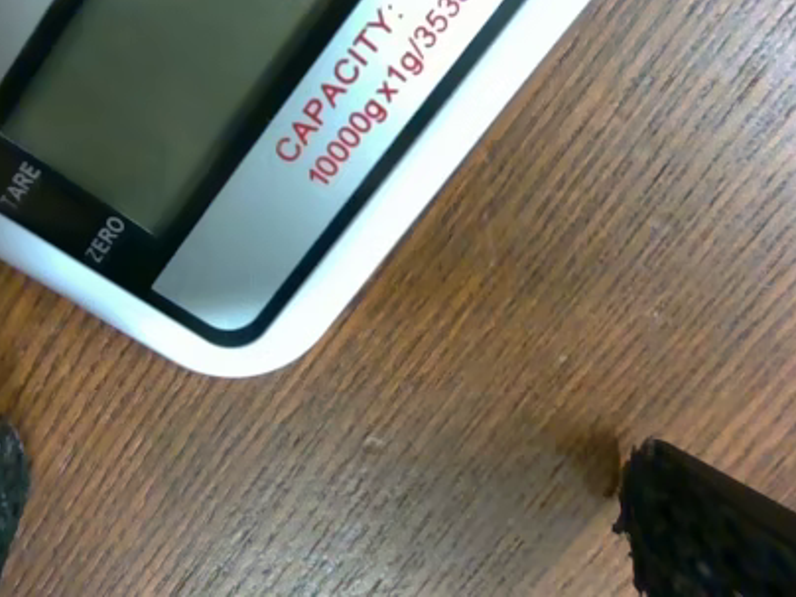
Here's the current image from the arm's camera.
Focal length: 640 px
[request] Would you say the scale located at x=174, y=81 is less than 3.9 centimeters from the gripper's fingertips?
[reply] no
